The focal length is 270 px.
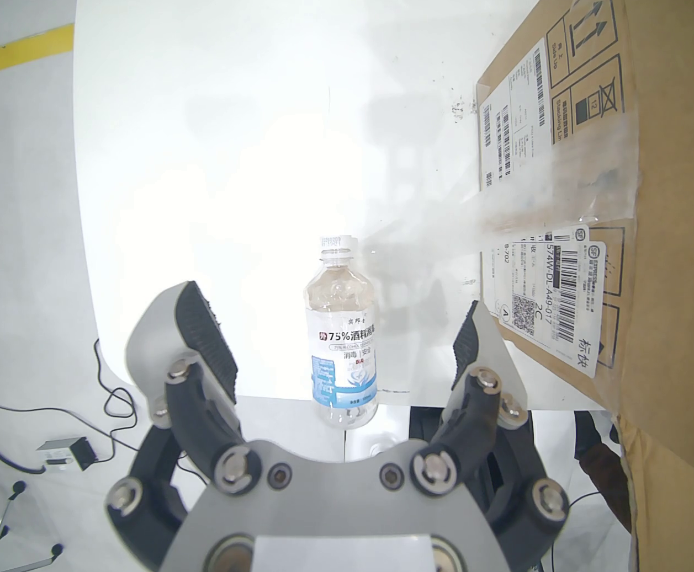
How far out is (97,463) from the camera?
1.05 meters

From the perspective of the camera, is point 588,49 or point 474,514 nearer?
point 474,514

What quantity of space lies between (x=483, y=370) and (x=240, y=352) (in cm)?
27.4

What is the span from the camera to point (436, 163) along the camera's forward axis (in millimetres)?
259

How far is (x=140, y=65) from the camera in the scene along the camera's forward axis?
0.812 ft

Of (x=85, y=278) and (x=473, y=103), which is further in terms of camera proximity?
(x=85, y=278)

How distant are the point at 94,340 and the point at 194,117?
3.879 ft

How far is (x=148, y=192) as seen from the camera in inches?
10.66

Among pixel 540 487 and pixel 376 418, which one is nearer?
pixel 540 487

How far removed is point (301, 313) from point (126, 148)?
0.847 feet

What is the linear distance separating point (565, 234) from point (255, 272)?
0.856ft

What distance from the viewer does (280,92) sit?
25.1 cm

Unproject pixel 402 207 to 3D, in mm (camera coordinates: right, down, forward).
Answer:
(55, -79, 267)

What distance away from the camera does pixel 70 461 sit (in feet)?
3.22

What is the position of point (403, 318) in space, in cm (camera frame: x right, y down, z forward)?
(6.1, 3.5, 28.7)

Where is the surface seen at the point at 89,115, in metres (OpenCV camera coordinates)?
(-0.281, -0.187, 0.257)

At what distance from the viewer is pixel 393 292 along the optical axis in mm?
282

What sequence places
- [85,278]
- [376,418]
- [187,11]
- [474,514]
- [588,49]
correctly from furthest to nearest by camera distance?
[85,278]
[376,418]
[187,11]
[588,49]
[474,514]

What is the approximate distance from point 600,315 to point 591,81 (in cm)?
11.0

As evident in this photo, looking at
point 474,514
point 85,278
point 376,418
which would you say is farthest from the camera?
point 85,278

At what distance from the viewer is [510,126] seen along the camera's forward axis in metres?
0.19

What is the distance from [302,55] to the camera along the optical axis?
0.24 m

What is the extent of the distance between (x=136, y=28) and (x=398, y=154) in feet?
0.99
